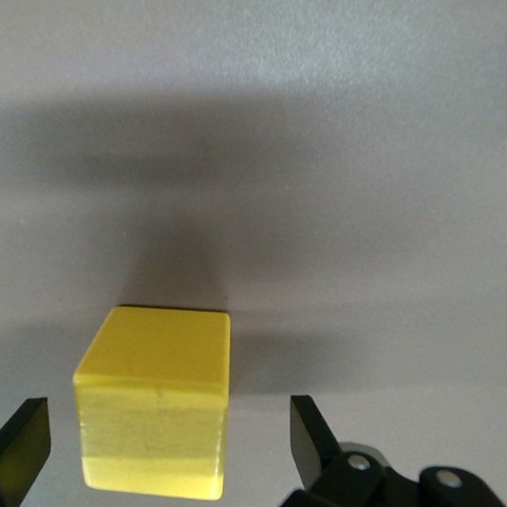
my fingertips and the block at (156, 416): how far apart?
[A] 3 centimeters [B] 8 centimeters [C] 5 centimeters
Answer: [A] 3 centimeters
